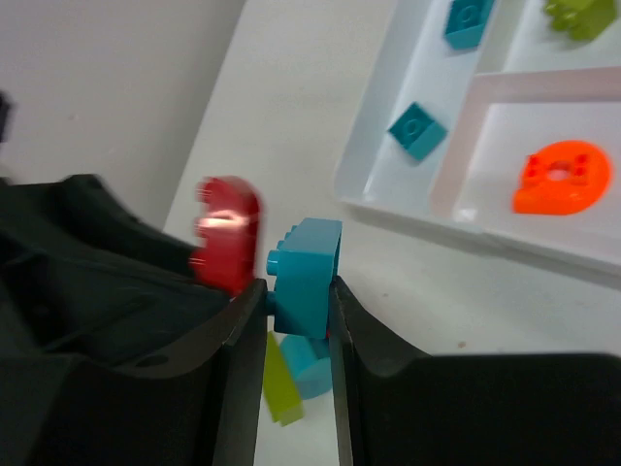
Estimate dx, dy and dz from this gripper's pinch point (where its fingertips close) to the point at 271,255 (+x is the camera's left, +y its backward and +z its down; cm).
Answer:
(0.9, 1.6, -1.2)

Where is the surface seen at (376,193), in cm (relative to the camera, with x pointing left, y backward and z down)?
(-5.6, -33.1, -3.6)

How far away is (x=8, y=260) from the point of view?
15.9cm

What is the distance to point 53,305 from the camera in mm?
168

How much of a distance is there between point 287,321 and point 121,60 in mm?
635

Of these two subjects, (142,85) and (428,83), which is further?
(142,85)

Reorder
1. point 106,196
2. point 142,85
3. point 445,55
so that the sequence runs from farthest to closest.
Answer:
point 142,85
point 445,55
point 106,196

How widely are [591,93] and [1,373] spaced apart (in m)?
0.288

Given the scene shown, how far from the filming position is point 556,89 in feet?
0.771

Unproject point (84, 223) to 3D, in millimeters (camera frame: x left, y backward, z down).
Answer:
(125, -209, -7)

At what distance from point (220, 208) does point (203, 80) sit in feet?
2.018

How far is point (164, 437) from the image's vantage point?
0.053 meters

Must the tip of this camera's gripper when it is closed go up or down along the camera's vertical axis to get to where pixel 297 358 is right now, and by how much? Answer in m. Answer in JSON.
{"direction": "down", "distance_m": 0.071}

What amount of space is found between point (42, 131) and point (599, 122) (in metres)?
0.671

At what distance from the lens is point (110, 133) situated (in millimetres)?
622

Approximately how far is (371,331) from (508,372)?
2.32 inches

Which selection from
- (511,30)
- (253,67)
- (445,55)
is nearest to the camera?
(511,30)

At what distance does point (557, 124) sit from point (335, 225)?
16.8 centimetres

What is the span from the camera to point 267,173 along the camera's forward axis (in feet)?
1.523

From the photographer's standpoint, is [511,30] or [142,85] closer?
[511,30]

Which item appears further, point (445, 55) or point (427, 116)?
point (445, 55)

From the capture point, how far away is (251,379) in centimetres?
10.3

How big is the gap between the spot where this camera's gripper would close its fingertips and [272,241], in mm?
279

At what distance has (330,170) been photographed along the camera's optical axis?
1.267 feet

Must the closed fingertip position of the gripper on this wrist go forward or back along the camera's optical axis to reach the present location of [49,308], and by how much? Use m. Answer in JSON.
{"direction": "forward", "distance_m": 0.019}

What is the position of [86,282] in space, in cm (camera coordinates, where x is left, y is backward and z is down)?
(9.8, -16.6, 2.1)

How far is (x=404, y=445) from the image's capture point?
0.040 metres
